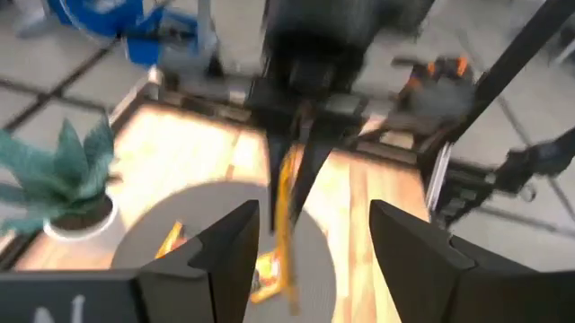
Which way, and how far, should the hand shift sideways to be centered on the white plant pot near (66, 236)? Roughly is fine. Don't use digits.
left thirty-two centimetres
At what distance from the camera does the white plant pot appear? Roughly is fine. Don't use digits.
forty centimetres
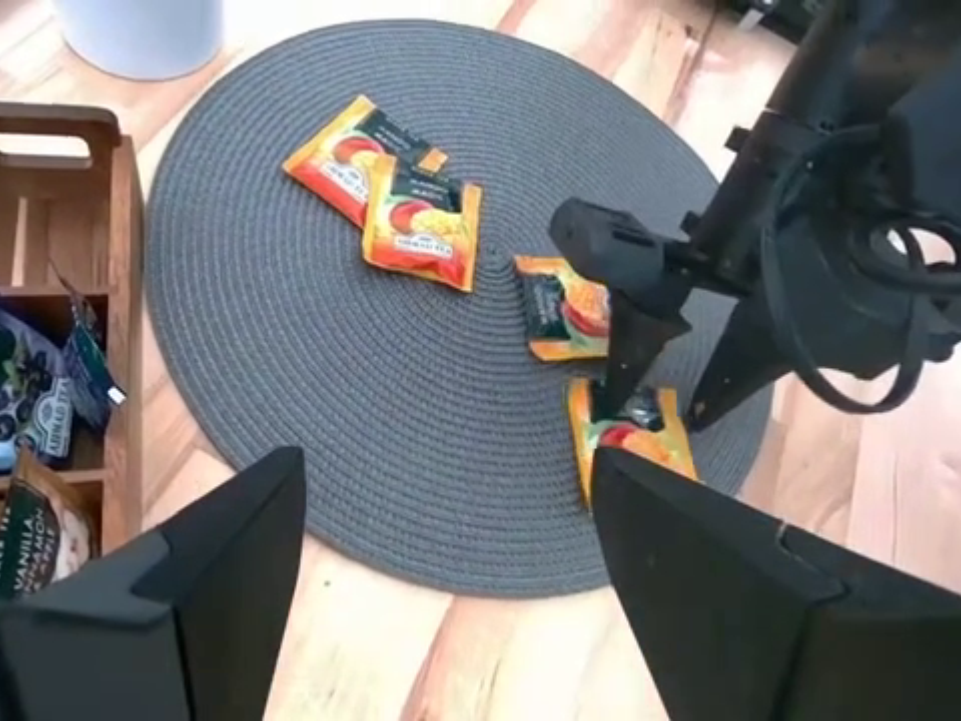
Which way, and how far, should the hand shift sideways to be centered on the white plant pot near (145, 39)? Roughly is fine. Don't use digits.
left fifteen centimetres
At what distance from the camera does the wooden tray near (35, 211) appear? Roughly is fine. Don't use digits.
thirty centimetres
